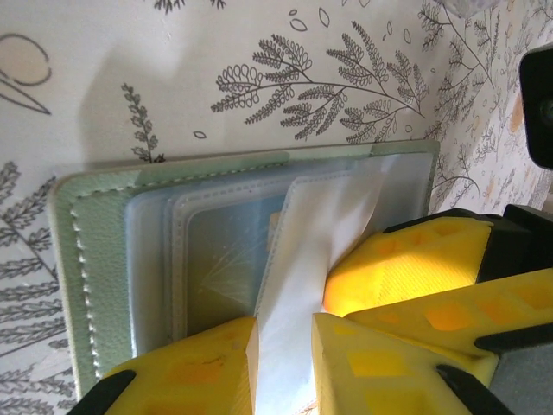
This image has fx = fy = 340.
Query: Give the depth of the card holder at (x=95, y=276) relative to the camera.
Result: 2.7 inches
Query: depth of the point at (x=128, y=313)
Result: 3.0 inches
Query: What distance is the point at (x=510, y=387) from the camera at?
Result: 3.0 inches
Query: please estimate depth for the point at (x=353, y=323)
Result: 3.2 inches
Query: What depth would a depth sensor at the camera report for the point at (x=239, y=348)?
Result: 2.9 inches
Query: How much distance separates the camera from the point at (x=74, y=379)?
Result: 2.9 inches
